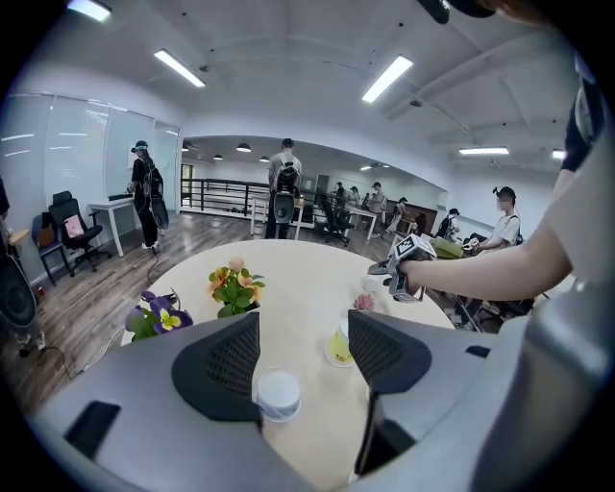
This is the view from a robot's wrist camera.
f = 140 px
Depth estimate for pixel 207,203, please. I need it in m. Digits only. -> 3.658
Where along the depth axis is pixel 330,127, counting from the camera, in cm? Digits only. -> 281.0
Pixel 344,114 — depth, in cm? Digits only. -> 265.3
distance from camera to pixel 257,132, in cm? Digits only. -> 280.0
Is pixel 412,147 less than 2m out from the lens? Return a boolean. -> False
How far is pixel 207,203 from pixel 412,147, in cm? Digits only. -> 596.1
